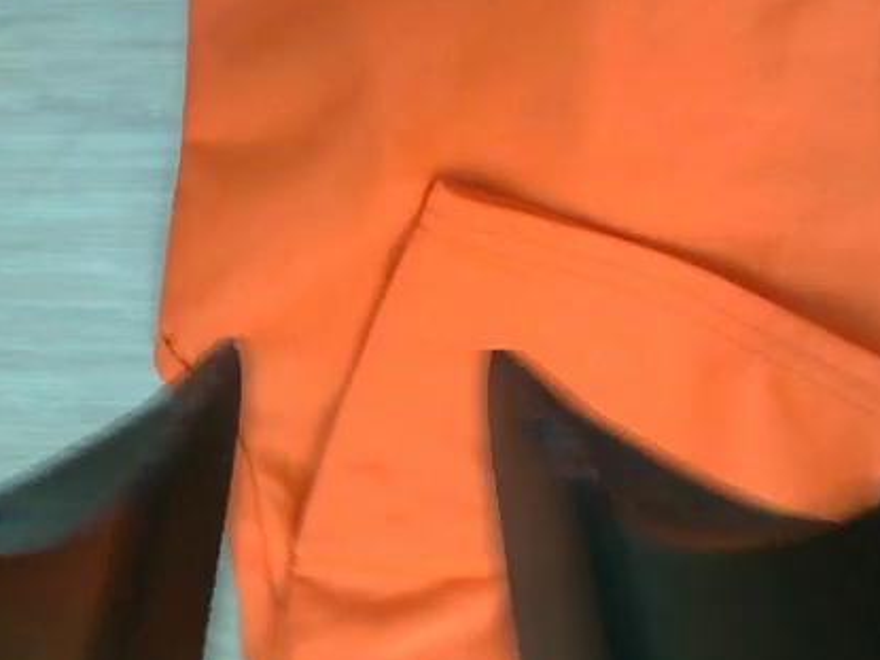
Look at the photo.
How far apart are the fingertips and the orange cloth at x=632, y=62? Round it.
10 cm away.
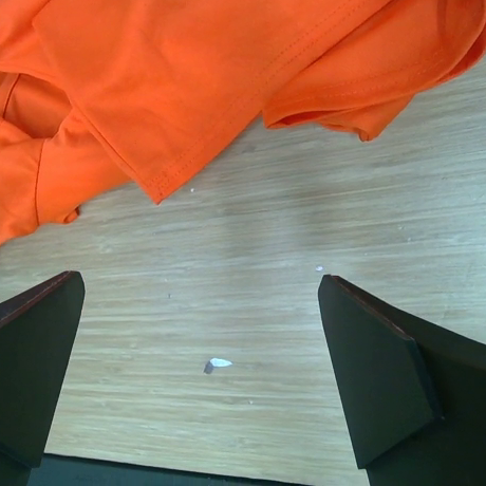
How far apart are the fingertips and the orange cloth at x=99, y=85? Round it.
17 cm away.
